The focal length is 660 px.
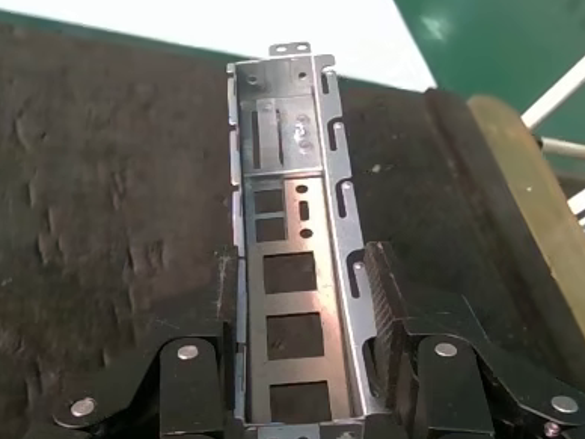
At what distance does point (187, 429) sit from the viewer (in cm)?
9.8

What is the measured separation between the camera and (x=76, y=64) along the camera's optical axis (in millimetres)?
237

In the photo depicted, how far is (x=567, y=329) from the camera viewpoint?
282 millimetres

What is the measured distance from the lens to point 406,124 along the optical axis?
12.69 inches

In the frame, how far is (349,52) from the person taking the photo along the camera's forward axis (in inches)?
23.22

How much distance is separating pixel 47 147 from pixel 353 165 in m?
0.128

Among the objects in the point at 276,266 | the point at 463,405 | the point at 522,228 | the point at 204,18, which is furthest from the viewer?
the point at 204,18

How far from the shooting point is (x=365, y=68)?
1.935ft

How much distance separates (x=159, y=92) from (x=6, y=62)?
0.056m

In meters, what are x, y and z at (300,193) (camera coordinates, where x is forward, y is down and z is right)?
(0.186, -0.007, 0.002)

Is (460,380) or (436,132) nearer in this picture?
(460,380)

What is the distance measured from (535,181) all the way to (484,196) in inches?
1.62

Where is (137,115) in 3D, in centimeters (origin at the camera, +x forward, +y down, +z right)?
(23.9, -3.8, -5.6)

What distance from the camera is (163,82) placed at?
0.257 m

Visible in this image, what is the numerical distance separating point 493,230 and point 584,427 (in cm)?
20.6

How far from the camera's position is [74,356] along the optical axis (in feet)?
0.572

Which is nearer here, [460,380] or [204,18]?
[460,380]

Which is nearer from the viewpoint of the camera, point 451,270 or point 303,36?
point 451,270

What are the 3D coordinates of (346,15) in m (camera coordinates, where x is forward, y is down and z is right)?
(0.618, -0.186, 0.048)

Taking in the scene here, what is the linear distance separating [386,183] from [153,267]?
122 millimetres

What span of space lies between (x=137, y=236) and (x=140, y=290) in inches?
0.78

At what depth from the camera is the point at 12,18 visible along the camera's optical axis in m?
0.234

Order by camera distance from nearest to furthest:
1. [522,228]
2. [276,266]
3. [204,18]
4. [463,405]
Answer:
[463,405] < [276,266] < [522,228] < [204,18]
